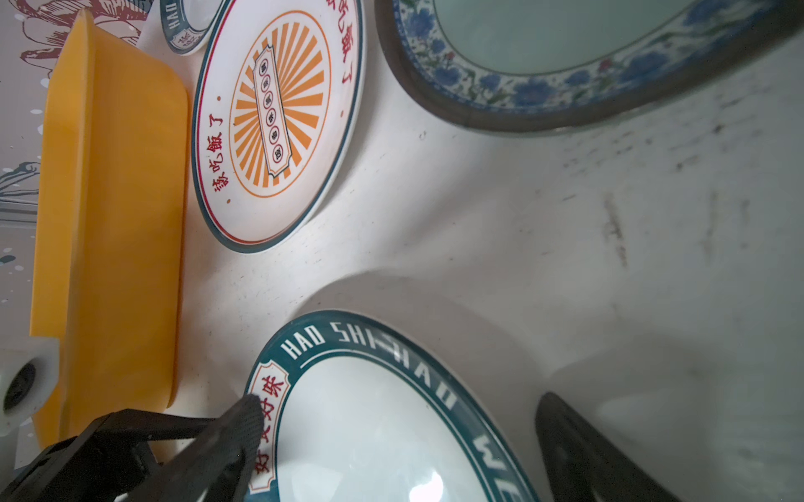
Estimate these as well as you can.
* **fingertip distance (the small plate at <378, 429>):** 0.04 m
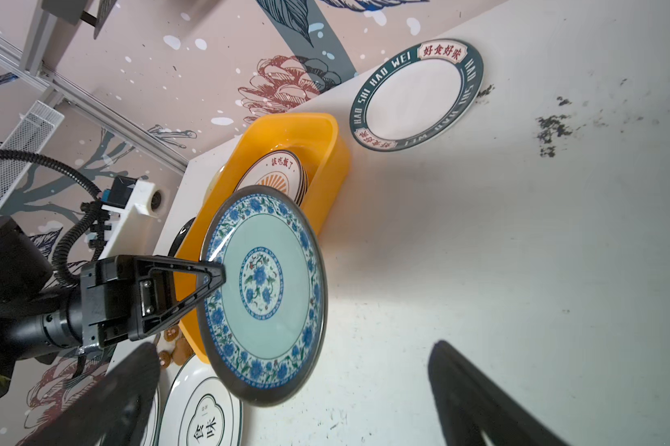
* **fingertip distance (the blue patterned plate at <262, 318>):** 0.13 m
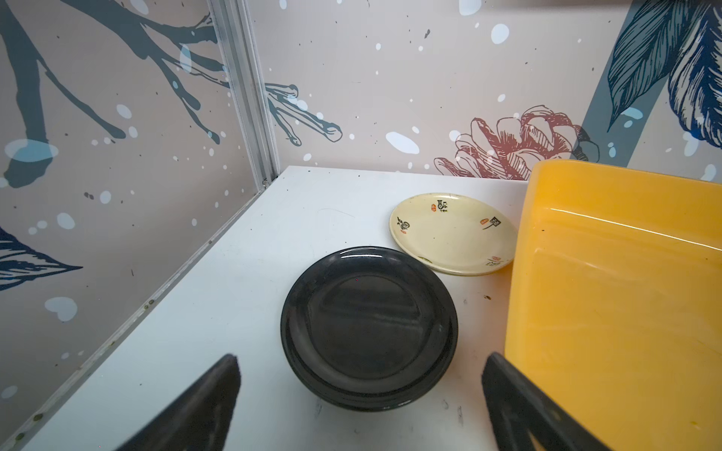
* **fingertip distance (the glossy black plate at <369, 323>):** 0.14 m
